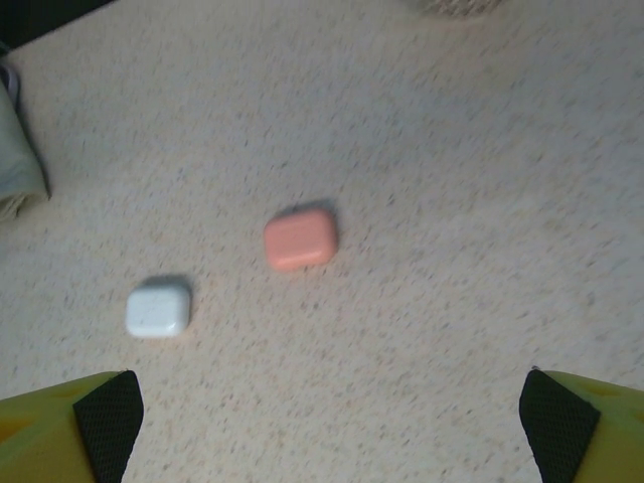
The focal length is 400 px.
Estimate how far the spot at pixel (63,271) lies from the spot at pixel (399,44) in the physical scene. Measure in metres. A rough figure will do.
~0.39 metres
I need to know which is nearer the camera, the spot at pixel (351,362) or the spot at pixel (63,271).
The spot at pixel (351,362)
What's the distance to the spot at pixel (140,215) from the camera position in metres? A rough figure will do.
~0.38 metres
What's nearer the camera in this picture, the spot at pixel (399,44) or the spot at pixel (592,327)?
The spot at pixel (592,327)
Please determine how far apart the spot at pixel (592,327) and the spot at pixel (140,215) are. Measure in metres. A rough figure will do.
~0.39 metres
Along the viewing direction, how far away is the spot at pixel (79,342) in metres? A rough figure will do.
~0.37 metres
